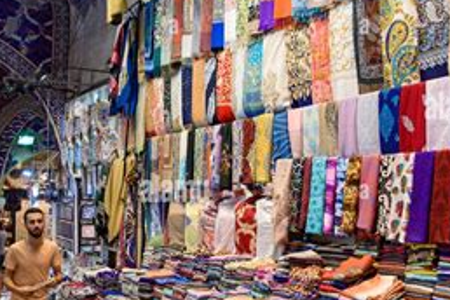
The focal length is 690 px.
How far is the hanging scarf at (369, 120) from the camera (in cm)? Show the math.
Opposite edges: (366, 93), (368, 154)
Actual size ≈ 31.0 cm
Apparent size = sqrt((368 - 366)^2 + (154 - 93)^2) = 61 px
Depth = focal length * actual size / apparent size = 690 * 31.0 / 61 = 350.7 cm
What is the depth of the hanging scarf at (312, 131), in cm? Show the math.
Opposite edges: (310, 105), (311, 156)
Actual size ≈ 29.5 cm
Apparent size = sqrt((311 - 310)^2 + (156 - 105)^2) = 51 px
Depth = focal length * actual size / apparent size = 690 * 29.5 / 51 = 399.1 cm
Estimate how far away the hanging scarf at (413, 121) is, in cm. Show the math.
Opposite edges: (412, 83), (412, 152)
Actual size ≈ 31.8 cm
Apparent size = 152 - 83 = 69 px
Depth = focal length * actual size / apparent size = 690 * 31.8 / 69 = 318.0 cm
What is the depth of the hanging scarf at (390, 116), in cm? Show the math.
Opposite edges: (389, 88), (388, 153)
Actual size ≈ 31.5 cm
Apparent size = sqrt((389 - 388)^2 + (153 - 88)^2) = 65 px
Depth = focal length * actual size / apparent size = 690 * 31.5 / 65 = 334.4 cm
